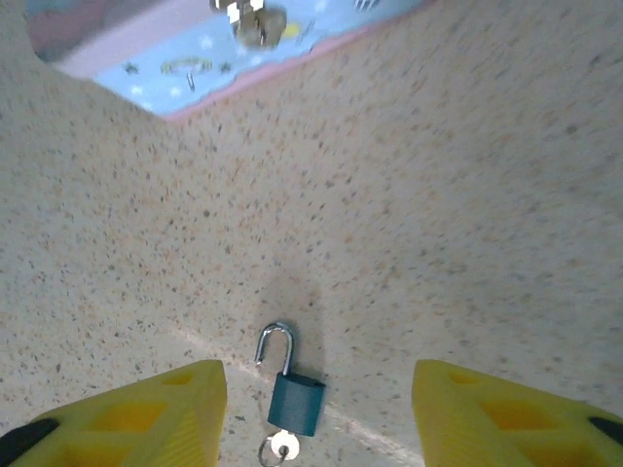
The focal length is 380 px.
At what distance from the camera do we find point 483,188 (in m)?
0.174

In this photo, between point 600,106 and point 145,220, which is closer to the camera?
point 600,106

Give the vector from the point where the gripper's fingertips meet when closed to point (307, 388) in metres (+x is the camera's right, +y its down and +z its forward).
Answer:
(-0.004, 0.037, 0.087)

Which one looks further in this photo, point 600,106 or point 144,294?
point 144,294

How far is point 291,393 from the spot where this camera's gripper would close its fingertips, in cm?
9.7

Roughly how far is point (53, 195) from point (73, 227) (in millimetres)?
28

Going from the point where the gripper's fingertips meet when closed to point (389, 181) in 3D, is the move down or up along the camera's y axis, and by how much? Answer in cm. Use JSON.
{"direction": "up", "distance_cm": 6.2}

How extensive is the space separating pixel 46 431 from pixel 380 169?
6.32 inches

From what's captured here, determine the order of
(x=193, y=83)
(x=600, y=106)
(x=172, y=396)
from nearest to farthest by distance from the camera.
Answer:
(x=172, y=396) < (x=600, y=106) < (x=193, y=83)

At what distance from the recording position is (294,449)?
0.185 meters

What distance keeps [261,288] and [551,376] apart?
139 millimetres

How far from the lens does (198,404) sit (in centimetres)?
7.6

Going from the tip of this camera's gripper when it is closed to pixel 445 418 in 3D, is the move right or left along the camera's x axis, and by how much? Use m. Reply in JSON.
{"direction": "right", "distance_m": 0.024}

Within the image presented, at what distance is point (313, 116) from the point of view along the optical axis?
0.650ft

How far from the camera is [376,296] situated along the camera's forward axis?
184 mm

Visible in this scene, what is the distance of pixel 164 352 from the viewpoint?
0.213 metres

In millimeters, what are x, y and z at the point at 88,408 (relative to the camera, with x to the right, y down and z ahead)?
(-41, 31, 68)

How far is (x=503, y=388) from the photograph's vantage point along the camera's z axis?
7.4cm

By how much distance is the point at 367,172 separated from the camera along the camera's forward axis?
189 mm

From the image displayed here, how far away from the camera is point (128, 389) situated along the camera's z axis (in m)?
0.075

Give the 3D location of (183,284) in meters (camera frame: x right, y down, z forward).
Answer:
(-0.072, 0.026, 0.213)

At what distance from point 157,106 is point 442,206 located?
155 mm

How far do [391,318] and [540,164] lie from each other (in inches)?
3.79

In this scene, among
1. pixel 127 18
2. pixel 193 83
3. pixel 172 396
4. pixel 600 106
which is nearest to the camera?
pixel 172 396

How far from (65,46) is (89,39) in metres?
0.011

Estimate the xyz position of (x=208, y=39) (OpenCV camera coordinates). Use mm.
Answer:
(-45, -85, 162)
